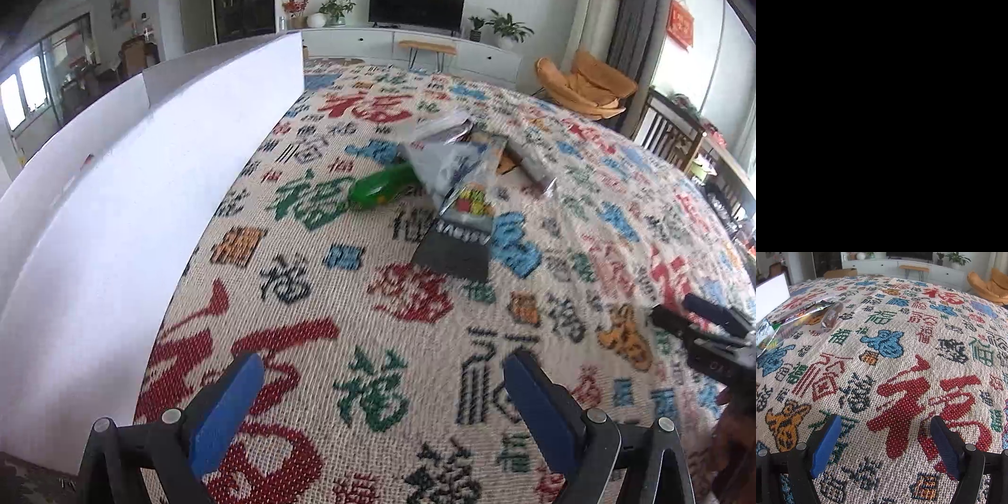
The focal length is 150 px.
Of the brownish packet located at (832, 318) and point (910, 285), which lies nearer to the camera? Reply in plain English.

the brownish packet located at (832, 318)

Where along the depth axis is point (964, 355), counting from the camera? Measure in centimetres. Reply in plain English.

Approximately 17.4cm.

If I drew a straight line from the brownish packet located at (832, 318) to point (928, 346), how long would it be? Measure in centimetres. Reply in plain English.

Around 15.6cm.

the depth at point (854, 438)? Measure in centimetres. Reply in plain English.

Estimated at 11.1cm.

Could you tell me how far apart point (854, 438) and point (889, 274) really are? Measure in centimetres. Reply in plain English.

I get 287.7cm.

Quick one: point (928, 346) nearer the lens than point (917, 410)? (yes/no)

No.

